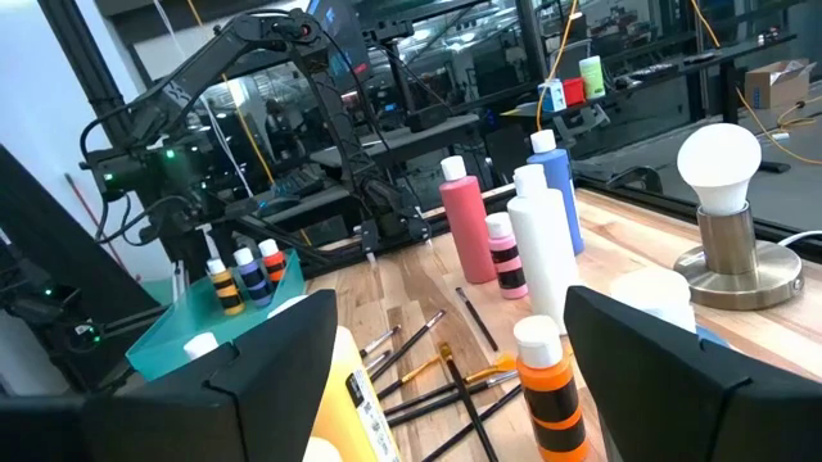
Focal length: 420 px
Query: Treated as a south-up map, would the pink bottle at <460, 194> lie to the north of the orange-and-black striped bottle at <543, 361>?
Result: No
Query: If both were the same real size, which would look bigger in the photo: the orange-and-black striped bottle at <543, 361> or the pink bottle at <460, 194>?
Result: The orange-and-black striped bottle
